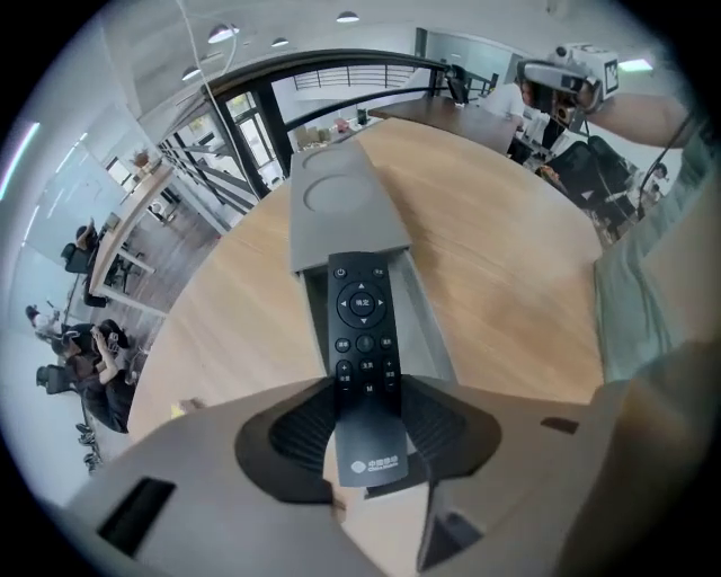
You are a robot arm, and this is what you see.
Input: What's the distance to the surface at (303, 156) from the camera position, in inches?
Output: Around 9.3 inches
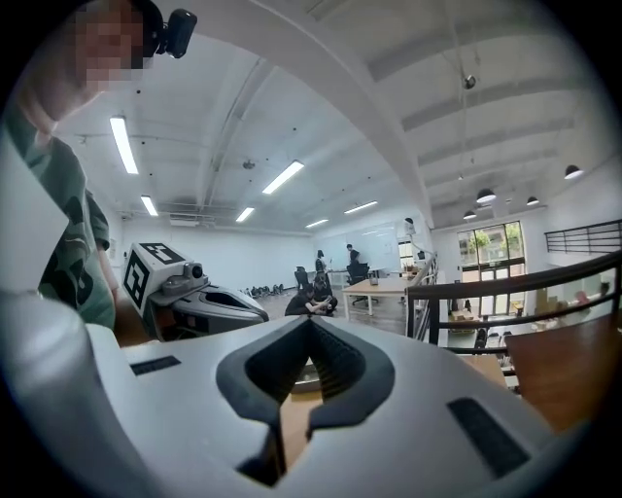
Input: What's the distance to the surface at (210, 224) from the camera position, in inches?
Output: Around 169.4 inches
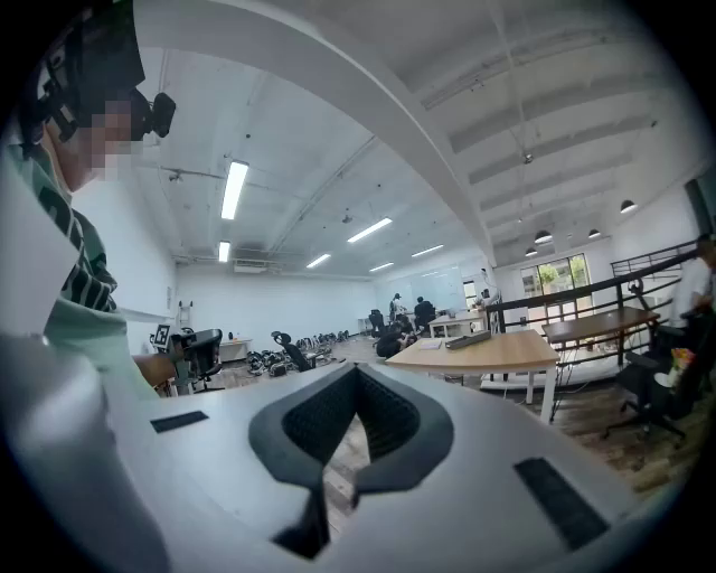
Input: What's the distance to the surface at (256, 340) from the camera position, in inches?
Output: Around 181.0 inches
